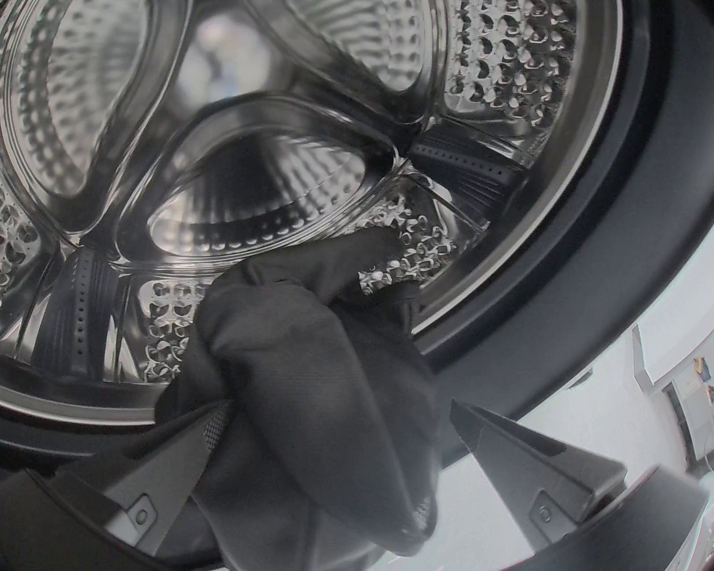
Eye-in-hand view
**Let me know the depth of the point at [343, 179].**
300 mm

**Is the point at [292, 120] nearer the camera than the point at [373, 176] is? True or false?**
true

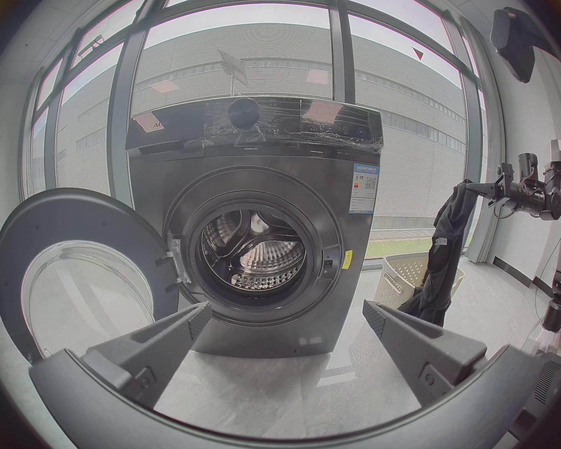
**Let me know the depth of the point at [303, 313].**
440 mm

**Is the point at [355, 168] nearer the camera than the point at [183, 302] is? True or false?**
true

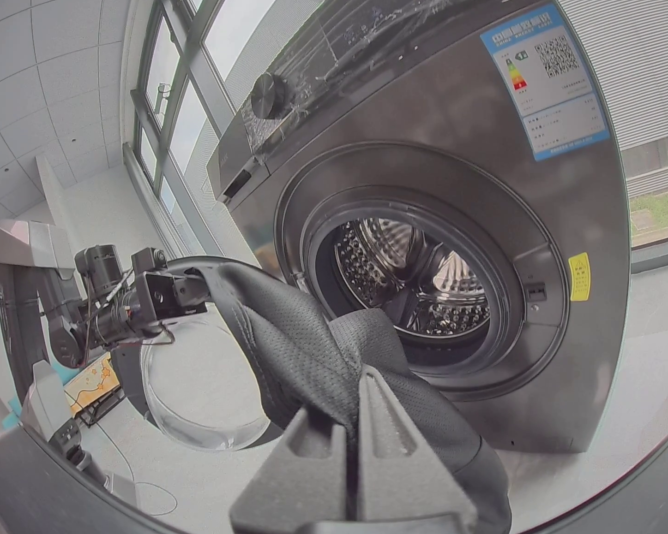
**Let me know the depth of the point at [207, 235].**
2421 mm

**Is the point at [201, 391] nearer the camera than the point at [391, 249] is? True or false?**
true

